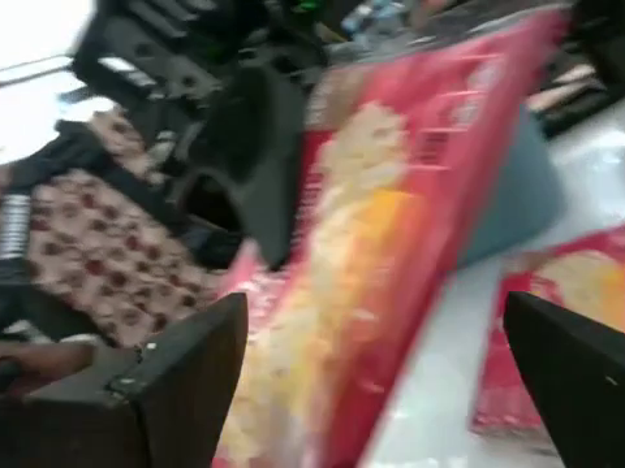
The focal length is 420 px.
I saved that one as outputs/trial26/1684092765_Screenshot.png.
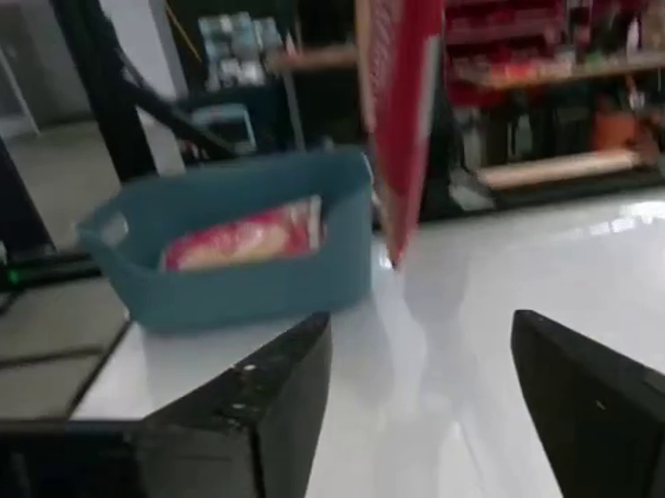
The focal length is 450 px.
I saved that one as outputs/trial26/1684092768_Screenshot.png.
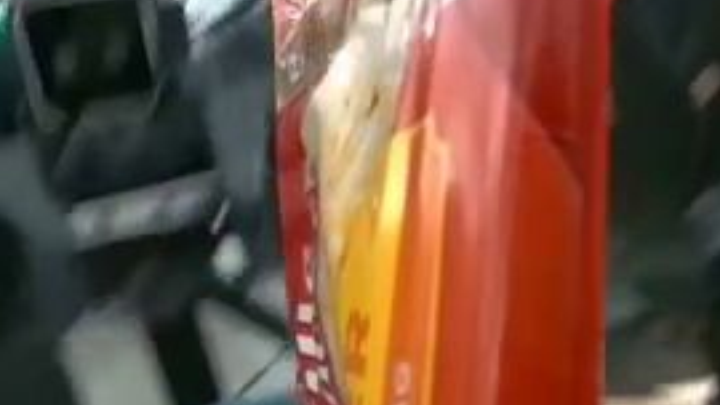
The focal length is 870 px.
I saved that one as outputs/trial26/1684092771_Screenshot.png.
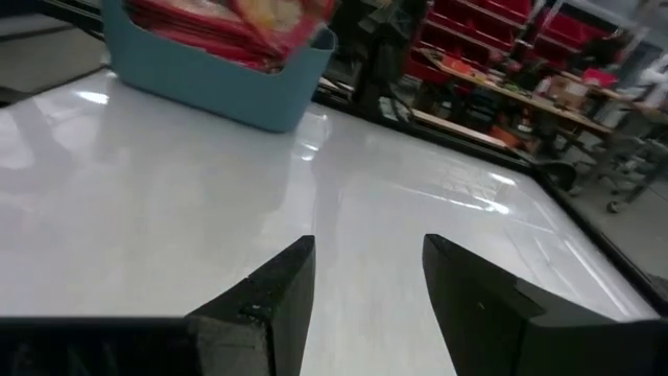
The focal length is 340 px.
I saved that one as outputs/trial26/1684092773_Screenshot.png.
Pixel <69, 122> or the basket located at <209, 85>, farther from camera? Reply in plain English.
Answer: That's the basket located at <209, 85>.
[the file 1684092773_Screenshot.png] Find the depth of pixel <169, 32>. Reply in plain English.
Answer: 38.4 cm.
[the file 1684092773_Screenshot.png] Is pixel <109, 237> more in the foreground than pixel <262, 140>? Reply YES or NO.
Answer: YES
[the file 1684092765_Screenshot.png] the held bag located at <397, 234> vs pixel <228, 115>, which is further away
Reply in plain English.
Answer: pixel <228, 115>
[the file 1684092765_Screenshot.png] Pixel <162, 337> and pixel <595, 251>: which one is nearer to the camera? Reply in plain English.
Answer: The closer one is pixel <162, 337>.
